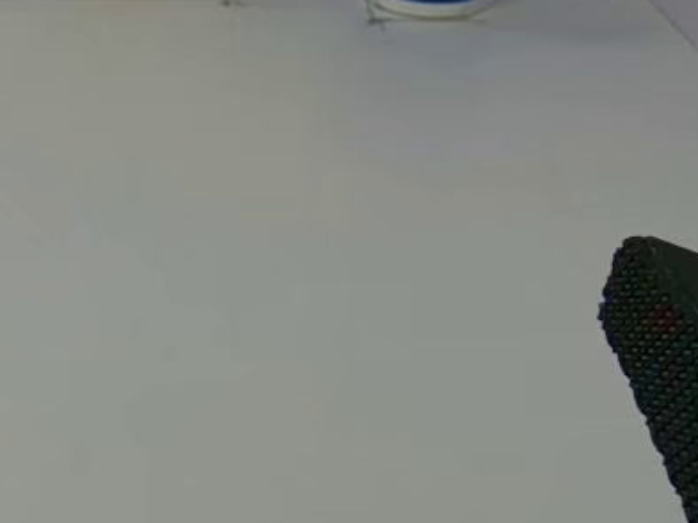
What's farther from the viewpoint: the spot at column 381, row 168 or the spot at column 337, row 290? The spot at column 381, row 168.
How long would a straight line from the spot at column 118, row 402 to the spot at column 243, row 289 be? 66mm.
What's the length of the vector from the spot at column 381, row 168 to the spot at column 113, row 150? 99mm.
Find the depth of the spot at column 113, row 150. 429mm.
